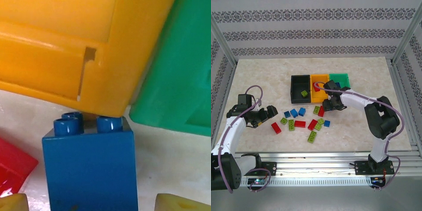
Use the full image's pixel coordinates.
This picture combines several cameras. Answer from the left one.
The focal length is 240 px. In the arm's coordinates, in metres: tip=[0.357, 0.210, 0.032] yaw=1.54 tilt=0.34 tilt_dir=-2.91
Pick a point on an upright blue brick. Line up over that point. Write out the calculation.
Upright blue brick: pixel (90, 180)
Where the gripper would land: (92, 205)
Offset right in the image ≈ 0.000 m
Offset up in the image ≈ 0.014 m
Image right, in the arm's axes = (cos(yaw), sin(yaw)) = (cos(1.54), sin(1.54)) = (0.031, 1.000)
Image up, in the arm's axes = (-sin(yaw), cos(yaw)) = (-1.000, 0.031)
Move = offset right * image right + offset up * image up = 0.000 * (0.031, 1.000) + 0.014 * (-1.000, 0.031) = (-0.014, 0.000) m
New position = tip + move = (0.357, 0.210) + (-0.014, 0.000) = (0.343, 0.210) m
Distance to move = sqrt((-0.014)^2 + 0.000^2) = 0.014 m
Already lined up (within 0.02 m)? 0.014 < 0.02, so yes
